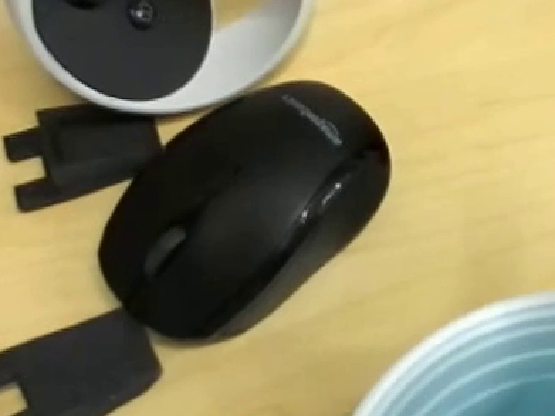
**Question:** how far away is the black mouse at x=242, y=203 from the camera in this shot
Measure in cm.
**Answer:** 31.3 centimeters.

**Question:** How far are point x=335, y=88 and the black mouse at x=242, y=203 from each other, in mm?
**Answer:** 55 millimeters.

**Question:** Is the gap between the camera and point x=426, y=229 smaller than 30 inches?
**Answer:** Yes.

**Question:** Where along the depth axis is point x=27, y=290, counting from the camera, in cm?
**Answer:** 34.5 centimeters.

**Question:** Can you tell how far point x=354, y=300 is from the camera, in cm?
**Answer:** 32.7 centimeters.

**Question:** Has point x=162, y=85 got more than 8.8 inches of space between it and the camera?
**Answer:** Yes.

